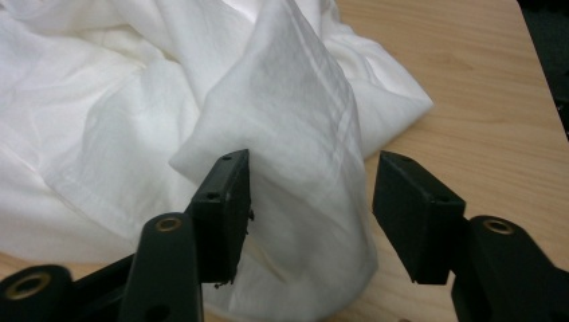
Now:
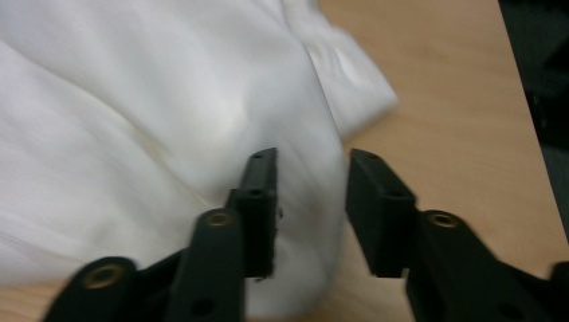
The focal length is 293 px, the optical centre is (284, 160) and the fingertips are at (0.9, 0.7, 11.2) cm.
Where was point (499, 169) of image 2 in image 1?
[531, 178]
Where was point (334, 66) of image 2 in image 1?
[369, 74]
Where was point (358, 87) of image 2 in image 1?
[396, 95]
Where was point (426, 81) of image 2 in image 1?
[454, 89]
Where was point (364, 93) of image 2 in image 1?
[402, 100]
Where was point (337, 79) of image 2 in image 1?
[374, 87]
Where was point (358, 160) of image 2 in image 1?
[392, 163]
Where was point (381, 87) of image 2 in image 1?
[419, 96]
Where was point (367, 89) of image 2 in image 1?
[404, 96]
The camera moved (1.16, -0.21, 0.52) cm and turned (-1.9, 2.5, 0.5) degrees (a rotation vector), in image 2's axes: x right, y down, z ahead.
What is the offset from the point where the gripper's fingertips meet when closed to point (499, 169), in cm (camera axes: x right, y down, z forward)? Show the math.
Match in image 1: (531, 178)
Lens distortion: small
Without the rotation = (531, 178) rotated by (1.9, -2.5, -0.5) degrees = (510, 166)
Parallax in x = 510 - 499 = 11 px
Pixels from centre = 510 - 284 = 226 px
Depth = (focal length * move right - pixels from centre * move ahead) / parallax = (293 * 1.16 - 226 * 0.52) / 11 = (339.88 - 117.52) / 11 = 222.36 / 11 = 20.2 cm
Right of the camera: about 15.1 cm
Down from the camera: about 0.6 cm
From the fingertips = (right, down, depth) - fingertips = (15.1, 0.6, 20.2) - (0.9, 0.7, 11.2) = (14.2, -0.1, 9.0) cm
If I closed now, would that point be between the fingertips? no
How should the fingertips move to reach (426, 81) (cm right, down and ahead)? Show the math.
Match in image 1: (454, 89)
Lens distortion: small, but the point shifts too little to triangulate reliably
Depth by eye: about 24.1 cm
Right of the camera: about 11.8 cm
Down from the camera: about -6.6 cm
From the fingertips = (right, down, depth) - fingertips = (11.8, -6.6, 24.1) - (0.9, 0.7, 11.2) = (10.9, -7.3, 12.9) cm
If I closed now, would that point be between the fingertips? no
